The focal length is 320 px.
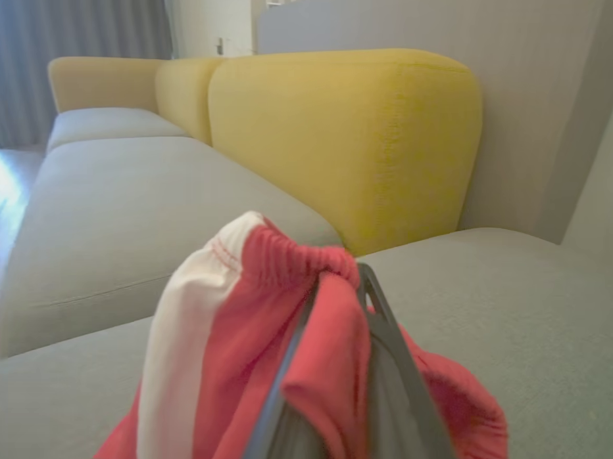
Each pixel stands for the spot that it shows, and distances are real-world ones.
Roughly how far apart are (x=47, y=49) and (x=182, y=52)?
1.08 metres

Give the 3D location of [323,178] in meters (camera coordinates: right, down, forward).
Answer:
(0.041, -0.118, 0.757)

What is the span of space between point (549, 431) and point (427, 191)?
51.7 cm

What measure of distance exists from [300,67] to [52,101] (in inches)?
121.66

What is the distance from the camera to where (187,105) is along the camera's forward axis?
1720mm

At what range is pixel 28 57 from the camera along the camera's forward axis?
2777 mm

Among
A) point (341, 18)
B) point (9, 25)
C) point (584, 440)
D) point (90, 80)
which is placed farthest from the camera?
point (9, 25)

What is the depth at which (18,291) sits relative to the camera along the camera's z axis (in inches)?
18.19

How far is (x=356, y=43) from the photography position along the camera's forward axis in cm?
102.6

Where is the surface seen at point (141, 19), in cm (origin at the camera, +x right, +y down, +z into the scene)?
(-146.0, -187.0, 304.6)

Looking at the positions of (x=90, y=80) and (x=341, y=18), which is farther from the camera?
(x=90, y=80)

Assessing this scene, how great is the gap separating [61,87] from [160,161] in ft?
6.27

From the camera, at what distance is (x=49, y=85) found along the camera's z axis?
2.90 meters

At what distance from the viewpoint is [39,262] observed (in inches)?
19.86

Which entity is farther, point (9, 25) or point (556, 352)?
point (9, 25)

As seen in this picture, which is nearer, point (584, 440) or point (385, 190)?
point (584, 440)

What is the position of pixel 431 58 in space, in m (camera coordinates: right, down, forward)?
(0.242, -0.333, 0.608)

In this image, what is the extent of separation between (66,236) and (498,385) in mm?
652

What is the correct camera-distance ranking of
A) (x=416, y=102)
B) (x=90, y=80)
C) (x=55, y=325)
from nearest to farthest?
1. (x=55, y=325)
2. (x=416, y=102)
3. (x=90, y=80)

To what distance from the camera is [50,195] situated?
75.1 cm

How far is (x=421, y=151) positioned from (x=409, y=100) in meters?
0.10

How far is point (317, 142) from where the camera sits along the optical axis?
0.76 meters

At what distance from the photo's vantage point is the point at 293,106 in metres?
0.84
